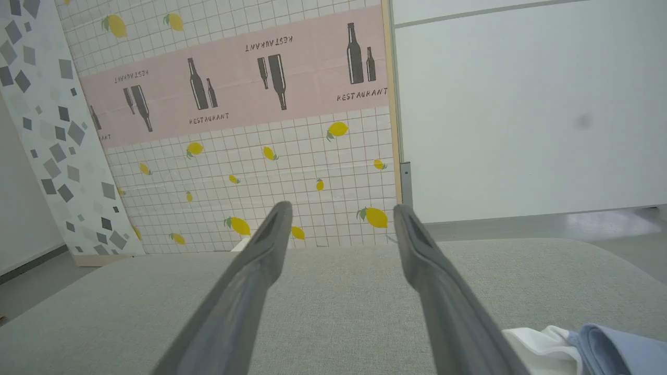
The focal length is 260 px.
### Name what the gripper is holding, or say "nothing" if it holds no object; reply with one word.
Nothing

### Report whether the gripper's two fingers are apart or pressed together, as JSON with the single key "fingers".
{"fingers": "apart"}

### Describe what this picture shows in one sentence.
Two dark gripper fingers reach over a grey surface with white and light blue fabric at the lower right, in front of a panel decorated with lemons and bottles and a plain white panel beside it.

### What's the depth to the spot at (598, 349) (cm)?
19.9 centimetres

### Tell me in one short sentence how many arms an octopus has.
An octopus has eight arms.

